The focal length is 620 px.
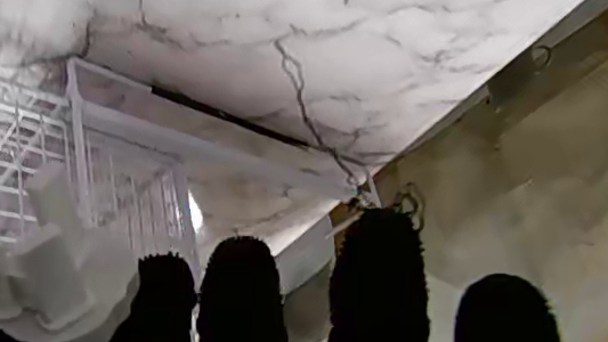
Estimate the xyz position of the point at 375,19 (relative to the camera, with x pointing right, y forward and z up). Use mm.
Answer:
(37, 362, 80)

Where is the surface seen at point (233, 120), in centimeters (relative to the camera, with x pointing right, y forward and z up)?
(-4.7, 40.6, 3.1)

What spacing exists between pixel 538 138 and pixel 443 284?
0.579ft

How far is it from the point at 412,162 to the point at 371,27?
432mm

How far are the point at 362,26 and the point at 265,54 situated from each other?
0.179 feet

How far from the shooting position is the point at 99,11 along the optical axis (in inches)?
12.02

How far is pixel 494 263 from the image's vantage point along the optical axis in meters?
0.645

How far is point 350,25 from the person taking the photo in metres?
0.360

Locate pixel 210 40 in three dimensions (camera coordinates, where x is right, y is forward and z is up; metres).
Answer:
(-0.051, 0.342, 0.068)

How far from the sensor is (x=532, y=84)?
2.224 feet

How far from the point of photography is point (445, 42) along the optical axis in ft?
1.289

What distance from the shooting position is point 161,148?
0.362 m

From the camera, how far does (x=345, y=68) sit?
1.280ft

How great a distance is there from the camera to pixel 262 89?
0.387 metres

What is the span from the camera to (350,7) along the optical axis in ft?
1.142

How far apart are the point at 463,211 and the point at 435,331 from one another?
13.4 cm

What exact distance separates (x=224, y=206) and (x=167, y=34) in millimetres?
198
